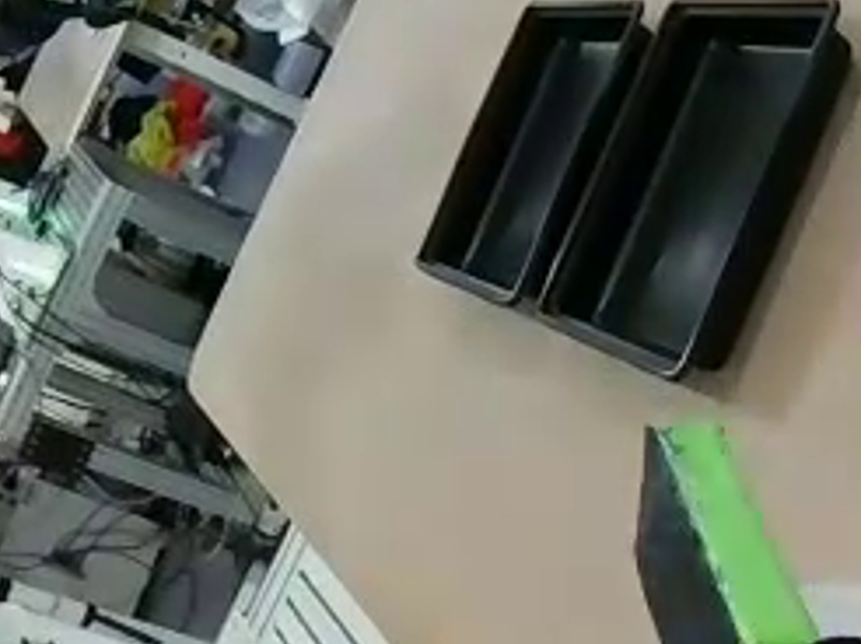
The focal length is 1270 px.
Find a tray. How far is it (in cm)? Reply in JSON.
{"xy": [526, 120], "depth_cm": 81.3}
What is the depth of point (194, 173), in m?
4.586
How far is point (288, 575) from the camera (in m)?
1.154
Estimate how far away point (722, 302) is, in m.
0.541
